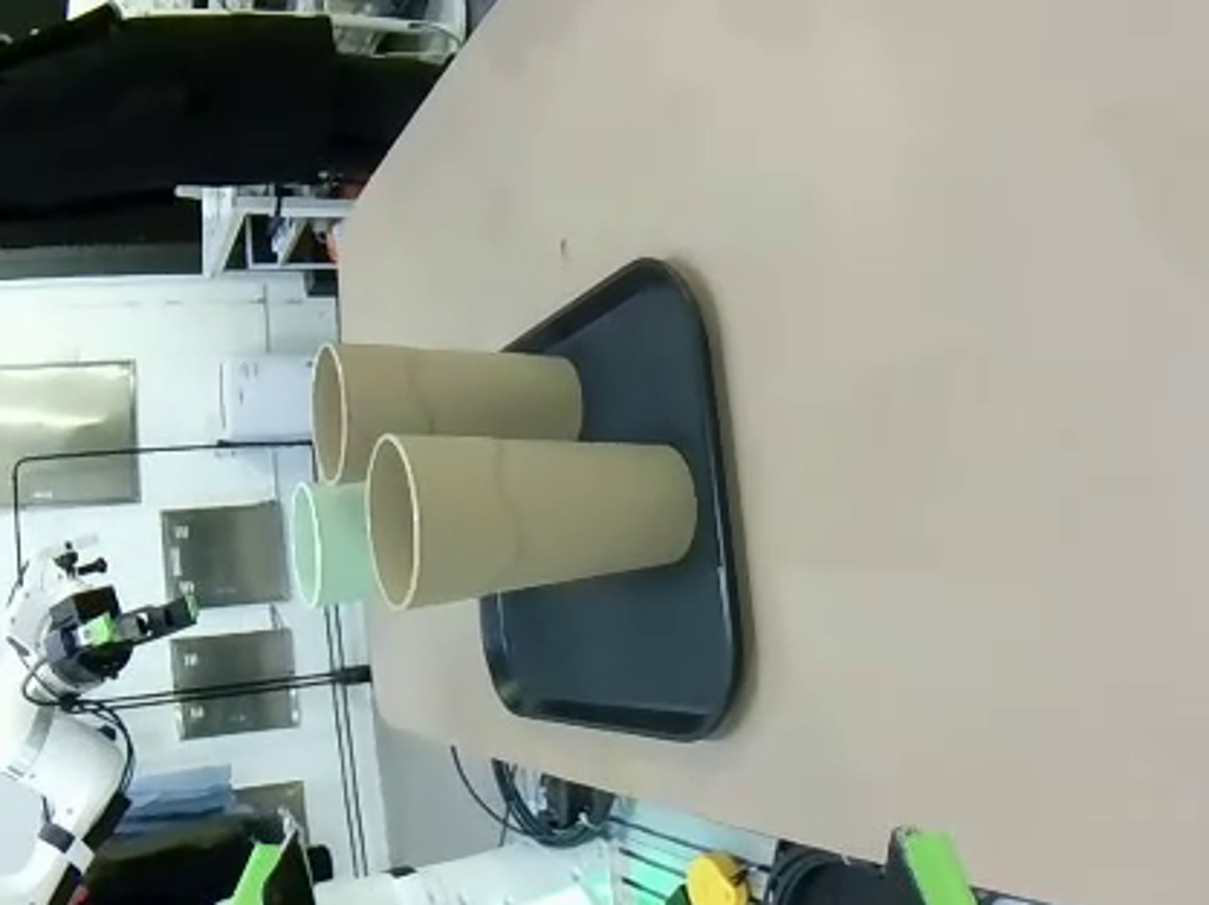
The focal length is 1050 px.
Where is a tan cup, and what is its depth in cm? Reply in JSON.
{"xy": [377, 391], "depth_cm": 58.1}
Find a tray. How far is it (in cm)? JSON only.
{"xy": [626, 652], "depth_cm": 62.4}
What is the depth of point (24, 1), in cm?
384.6
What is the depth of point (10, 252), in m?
3.768
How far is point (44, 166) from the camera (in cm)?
201.6
